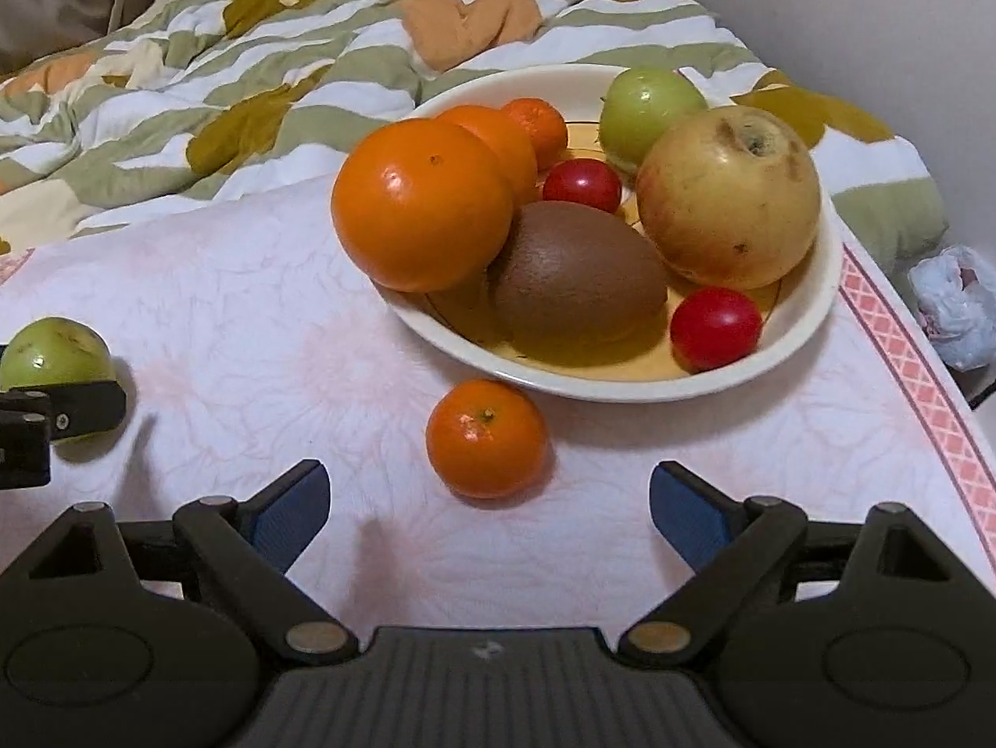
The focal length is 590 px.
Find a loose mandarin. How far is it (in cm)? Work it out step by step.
Location: (485, 440)
Endpoints: (425, 439), (549, 439)
Span in the image = 549 - 425 = 124 px
True span: about 3.8 cm
Depth = focal length * true span / span in the image = 590 * 3.8 / 124 = 18.1 cm
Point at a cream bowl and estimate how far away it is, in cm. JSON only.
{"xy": [556, 385], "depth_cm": 16.8}
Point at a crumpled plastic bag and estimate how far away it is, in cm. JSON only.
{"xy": [958, 307], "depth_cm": 53.7}
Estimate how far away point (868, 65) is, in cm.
65.0
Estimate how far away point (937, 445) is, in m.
0.175
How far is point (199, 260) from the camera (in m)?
0.260
